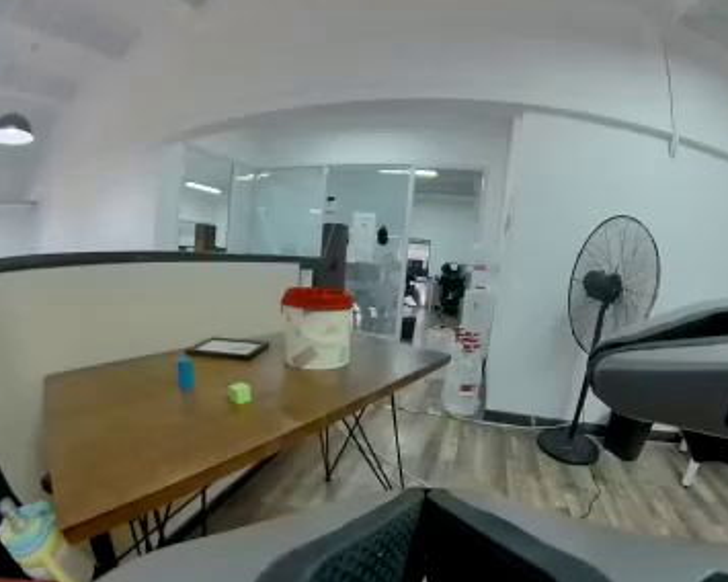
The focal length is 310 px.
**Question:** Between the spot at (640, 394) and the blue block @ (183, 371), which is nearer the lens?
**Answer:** Should be the spot at (640, 394).

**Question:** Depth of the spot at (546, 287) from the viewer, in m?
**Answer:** That's 1.74 metres.

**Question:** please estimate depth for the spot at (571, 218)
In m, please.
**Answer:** 1.66 metres or so.

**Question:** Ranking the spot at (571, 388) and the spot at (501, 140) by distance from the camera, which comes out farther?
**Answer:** Farther: the spot at (501, 140)

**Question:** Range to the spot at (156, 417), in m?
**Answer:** 0.50 metres, roughly.

